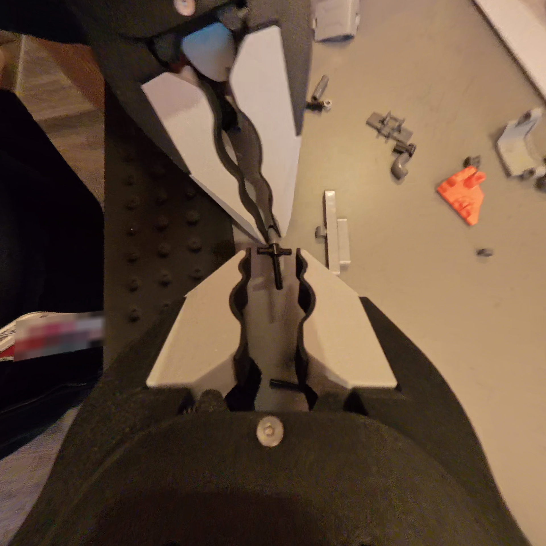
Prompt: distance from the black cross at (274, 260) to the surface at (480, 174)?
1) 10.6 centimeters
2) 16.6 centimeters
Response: 2) 16.6 centimeters

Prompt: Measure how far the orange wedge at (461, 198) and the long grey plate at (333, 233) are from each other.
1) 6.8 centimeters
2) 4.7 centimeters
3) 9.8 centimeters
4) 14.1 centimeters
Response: 3) 9.8 centimeters

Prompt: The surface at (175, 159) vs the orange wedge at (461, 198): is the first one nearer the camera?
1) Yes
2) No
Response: 1) Yes

